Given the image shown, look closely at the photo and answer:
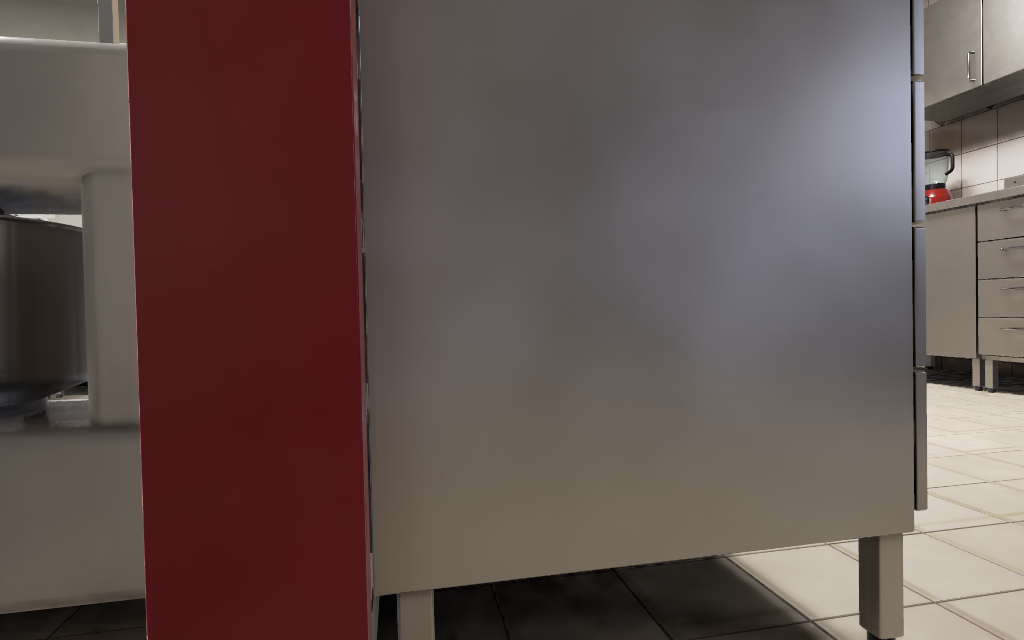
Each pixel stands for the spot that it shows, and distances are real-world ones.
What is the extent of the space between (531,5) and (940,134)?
12.850ft

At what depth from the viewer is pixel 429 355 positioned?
1.790ft

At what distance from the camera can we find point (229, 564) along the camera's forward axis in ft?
1.326

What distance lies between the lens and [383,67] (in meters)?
0.533

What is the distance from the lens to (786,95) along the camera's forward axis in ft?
2.031

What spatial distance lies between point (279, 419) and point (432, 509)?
20.1cm

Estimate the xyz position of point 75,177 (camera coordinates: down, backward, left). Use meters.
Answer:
(-0.191, -0.748, 0.585)

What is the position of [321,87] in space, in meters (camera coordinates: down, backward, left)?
(-0.172, -0.412, 0.141)

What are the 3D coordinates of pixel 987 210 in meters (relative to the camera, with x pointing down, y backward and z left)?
(-0.491, -2.499, -2.131)

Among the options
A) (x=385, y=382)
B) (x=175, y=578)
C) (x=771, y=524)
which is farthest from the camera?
(x=771, y=524)

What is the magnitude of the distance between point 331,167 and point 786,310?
498mm

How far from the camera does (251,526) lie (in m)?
0.407

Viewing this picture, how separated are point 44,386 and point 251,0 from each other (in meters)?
0.714

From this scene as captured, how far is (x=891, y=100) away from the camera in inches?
25.44

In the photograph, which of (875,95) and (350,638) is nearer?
(350,638)

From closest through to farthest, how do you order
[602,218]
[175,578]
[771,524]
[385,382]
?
[175,578] < [385,382] < [602,218] < [771,524]

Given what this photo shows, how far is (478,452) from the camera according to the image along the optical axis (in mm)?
556

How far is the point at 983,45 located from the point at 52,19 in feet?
17.358

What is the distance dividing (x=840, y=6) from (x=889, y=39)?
73 mm

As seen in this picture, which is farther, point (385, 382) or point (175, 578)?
point (385, 382)

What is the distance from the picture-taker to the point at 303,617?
0.415 meters

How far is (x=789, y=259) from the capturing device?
62.3cm

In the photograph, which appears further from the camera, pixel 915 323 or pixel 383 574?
pixel 915 323
